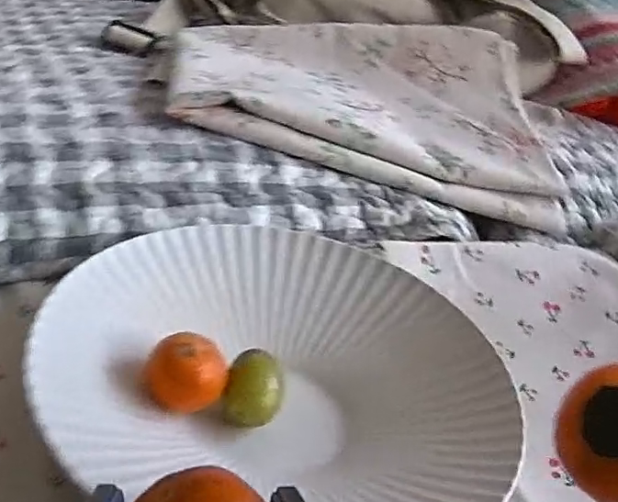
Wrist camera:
| distance from camera to the point at (x=584, y=136) (inches) | 25.4 |
| the point at (x=107, y=76) depth value (inches) | 19.2 |
| the point at (x=318, y=347) camera depth (inches) | 13.4 |
| the point at (x=201, y=166) depth from viewpoint (inches) | 16.1 |
